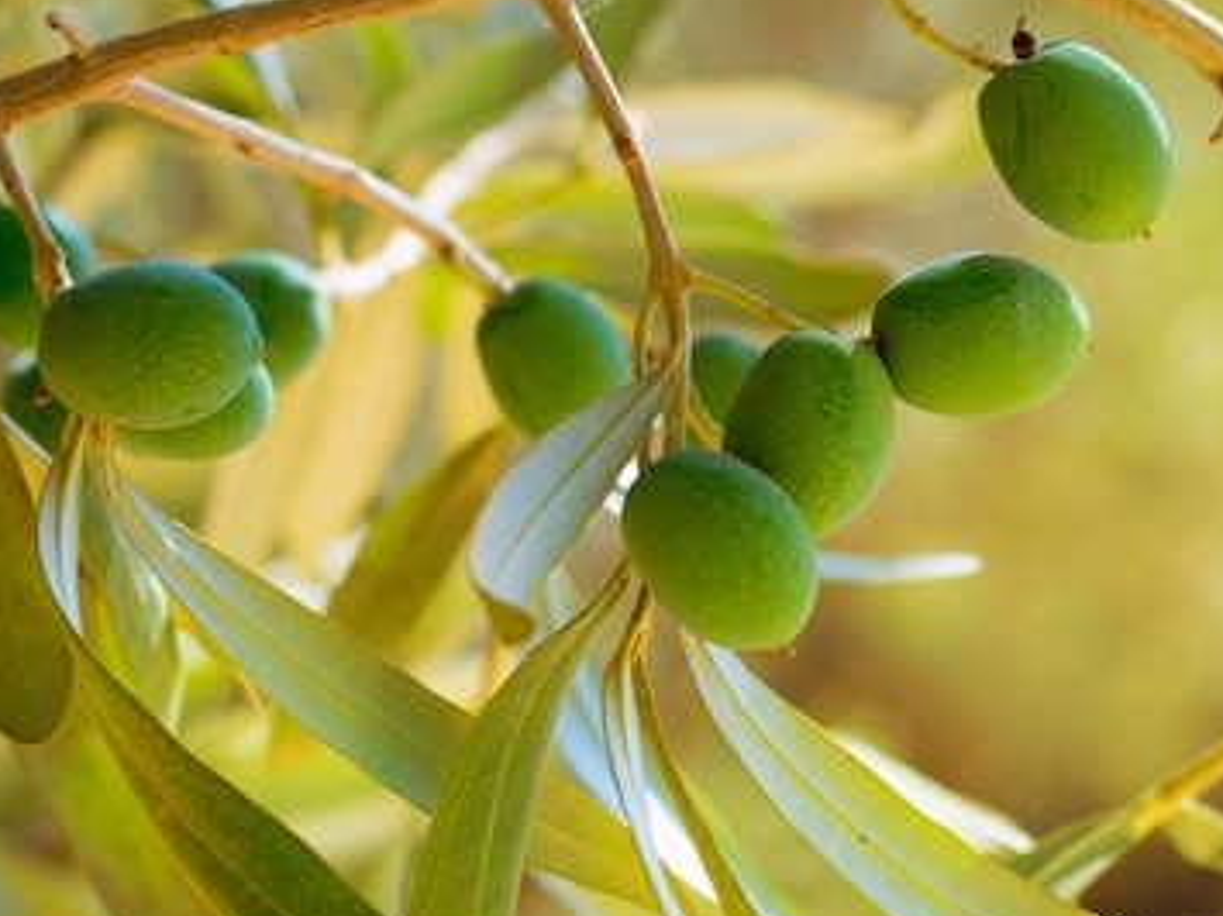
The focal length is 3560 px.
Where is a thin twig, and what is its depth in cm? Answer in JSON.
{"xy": [315, 173], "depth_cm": 36.2}
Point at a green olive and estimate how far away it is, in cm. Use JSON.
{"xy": [149, 346], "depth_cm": 32.0}
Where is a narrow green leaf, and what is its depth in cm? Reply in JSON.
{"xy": [477, 890], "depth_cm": 31.4}
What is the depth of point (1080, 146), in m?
0.32
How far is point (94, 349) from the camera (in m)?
0.32
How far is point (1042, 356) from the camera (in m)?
0.33
